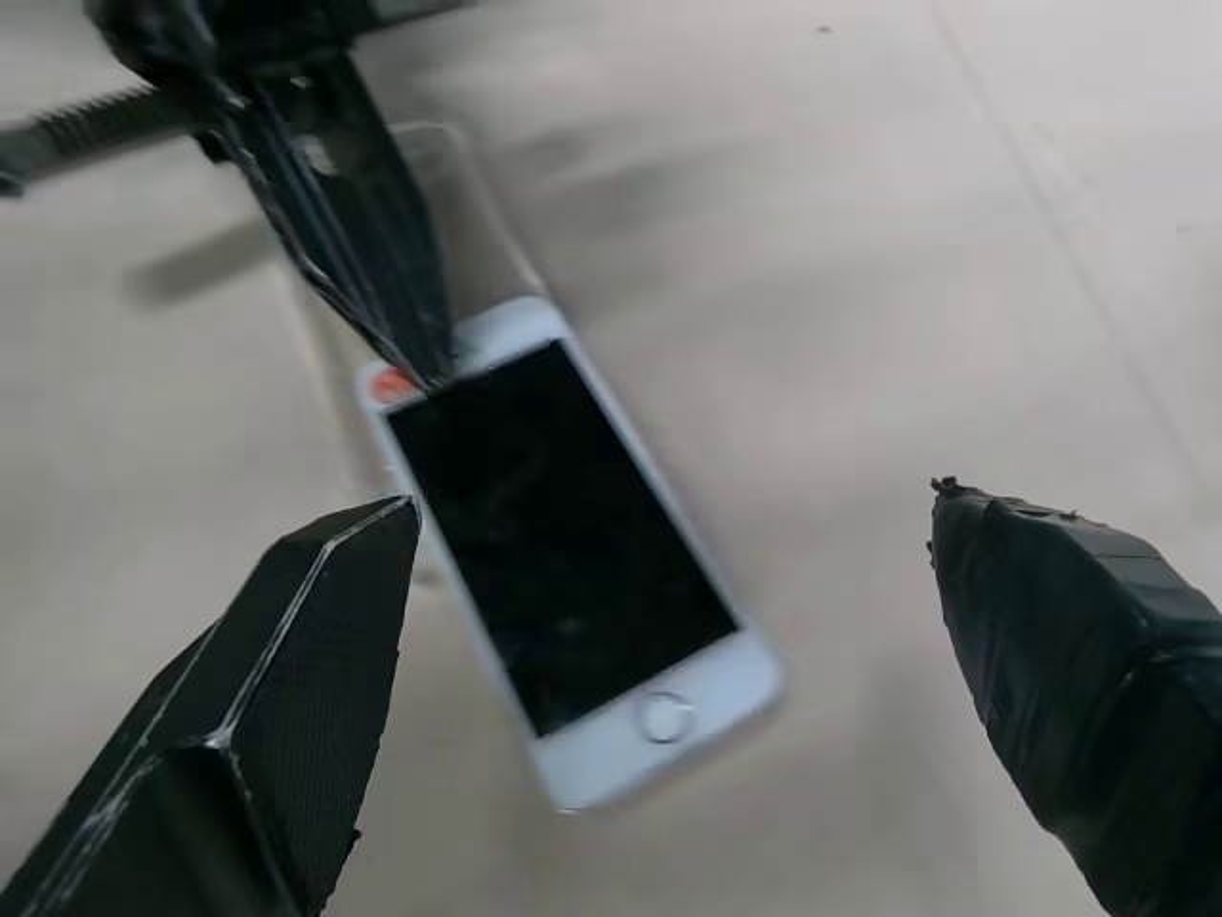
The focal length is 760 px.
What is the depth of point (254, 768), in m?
0.060
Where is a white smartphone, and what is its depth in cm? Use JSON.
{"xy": [621, 650], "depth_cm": 16.6}
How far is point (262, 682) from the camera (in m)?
0.062
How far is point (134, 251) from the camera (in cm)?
18.8
